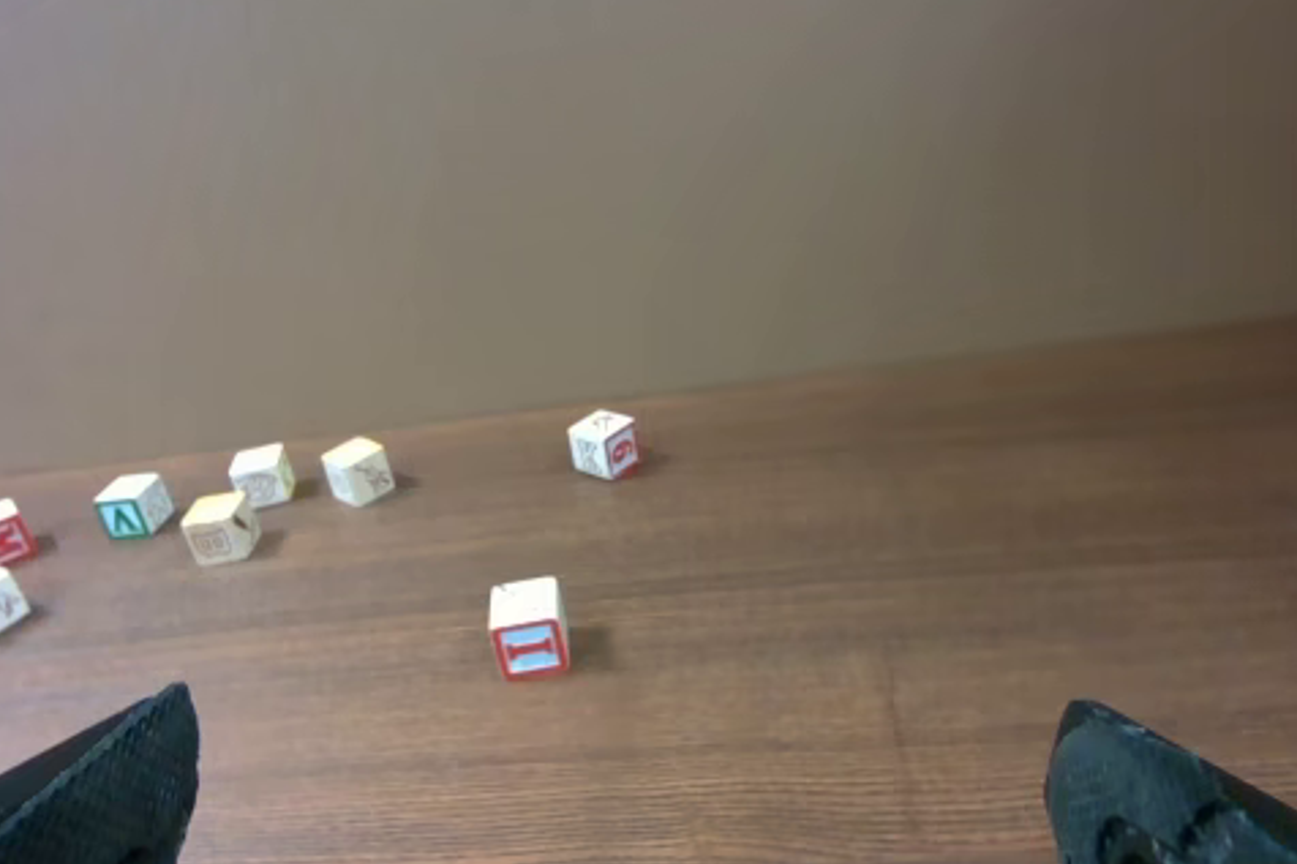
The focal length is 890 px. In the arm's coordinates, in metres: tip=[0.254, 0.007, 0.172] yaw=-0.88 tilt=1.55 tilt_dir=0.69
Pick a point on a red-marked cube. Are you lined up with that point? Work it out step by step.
Red-marked cube: pixel (527, 611)
Going straight down, the gripper lands: below the image
Offset right in the image ≈ -0.067 m
Offset up in the image ≈ 0.238 m
Image right, in the arm's axes = (cos(yaw), sin(yaw)) = (cos(-0.88), sin(-0.88)) = (0.637, -0.771)
Image up, in the arm's axes = (-sin(yaw), cos(yaw)) = (0.771, 0.637)
Move = offset right * image right + offset up * image up = -0.067 * (0.637, -0.771) + 0.238 * (0.771, 0.637) = (0.141, 0.203) m
New position = tip + move = (0.254, 0.007) + (0.141, 0.203) = (0.395, 0.210) m
Length of the move = sqrt(0.141^2 + 0.203^2) = 0.247 m
Lined up (within 0.02 m)? 0.247 >= 0.02, so no
